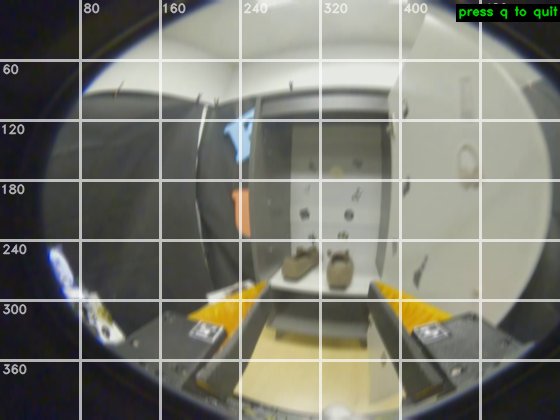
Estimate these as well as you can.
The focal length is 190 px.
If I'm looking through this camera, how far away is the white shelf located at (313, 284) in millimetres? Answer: 518 millimetres.
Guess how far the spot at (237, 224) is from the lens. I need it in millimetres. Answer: 1073 millimetres.
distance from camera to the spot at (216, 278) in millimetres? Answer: 1169 millimetres.
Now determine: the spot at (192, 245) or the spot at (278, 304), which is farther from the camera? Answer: The spot at (192, 245).
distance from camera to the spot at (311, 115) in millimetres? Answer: 488 millimetres.
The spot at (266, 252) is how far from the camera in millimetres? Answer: 568 millimetres.
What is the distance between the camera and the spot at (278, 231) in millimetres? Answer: 664 millimetres.
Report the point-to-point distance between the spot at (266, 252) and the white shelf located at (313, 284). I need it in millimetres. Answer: 179 millimetres.
